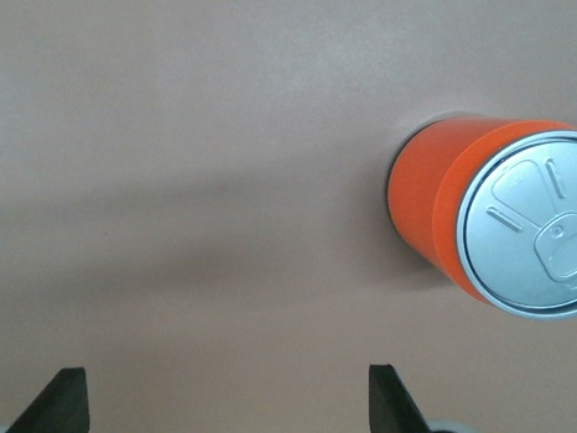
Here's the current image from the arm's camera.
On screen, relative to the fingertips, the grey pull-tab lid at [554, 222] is higher.
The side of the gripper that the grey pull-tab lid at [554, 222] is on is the right.
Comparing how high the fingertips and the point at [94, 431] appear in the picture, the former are higher.
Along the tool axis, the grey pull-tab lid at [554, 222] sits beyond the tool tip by 23.8 cm.
